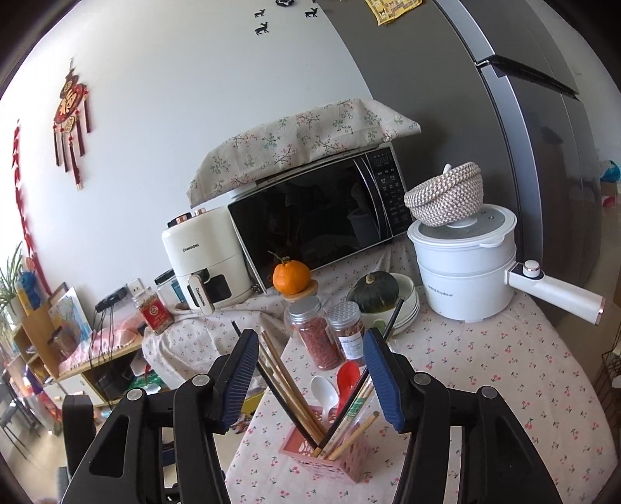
Of the red utensil and the microwave, which has the smaller depth?

red utensil

the microwave how wide
Use inches. Leave out the unit.

10.1

Find the depth of the white electric pot seen at (x=470, y=273). Use inches. Leave out the unit.

13.5

